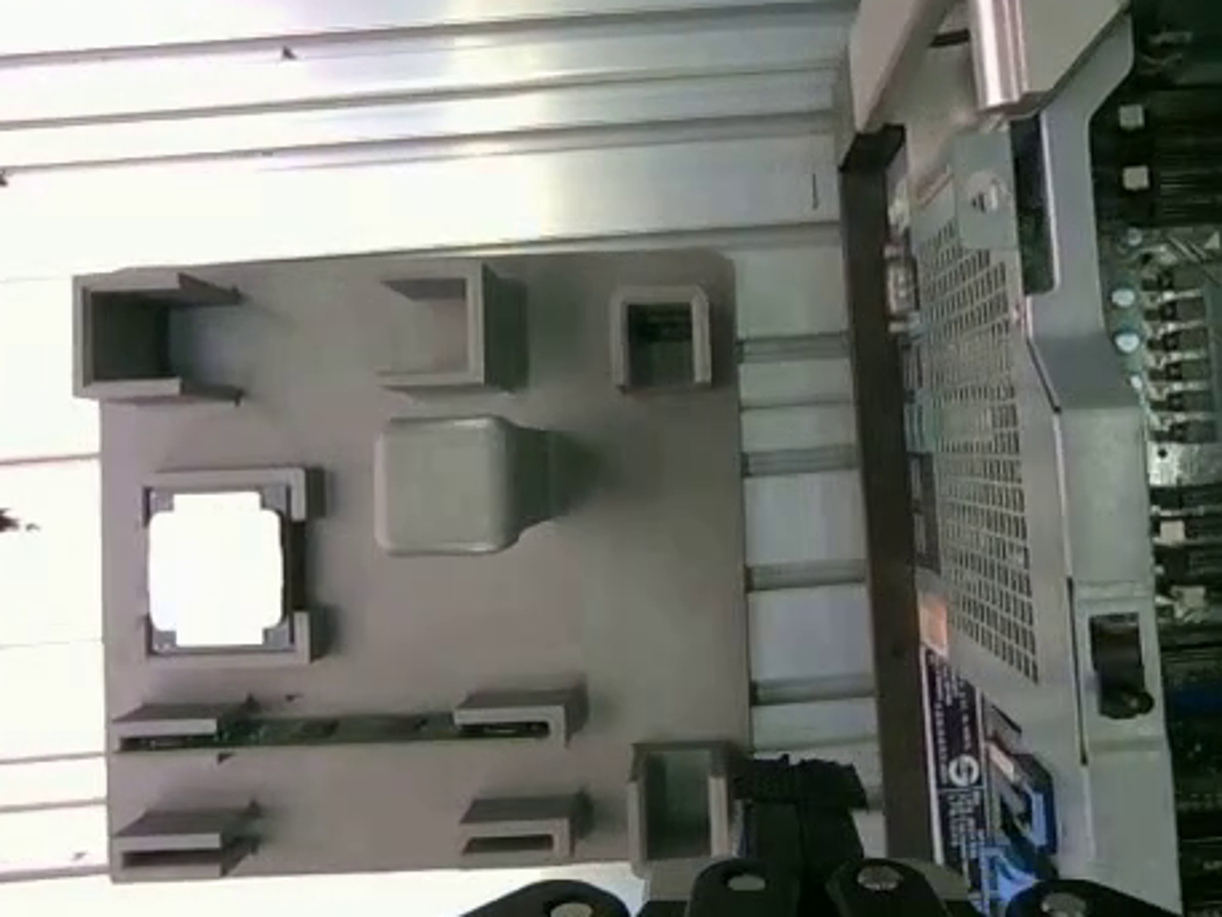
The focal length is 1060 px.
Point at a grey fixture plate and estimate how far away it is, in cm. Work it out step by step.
Location: (616, 600)
Edges: (106, 572), (742, 553)
Span in the image = √((742 − 106)² + (572 − 553)²) = 636 px
True span ≈ 21.6 cm
Distance = focal length × true span ÷ span in the image = 1060 × 21.6 ÷ 636 = 36.0 cm
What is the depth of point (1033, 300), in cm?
21.8
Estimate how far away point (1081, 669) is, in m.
0.202
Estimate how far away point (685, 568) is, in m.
0.363
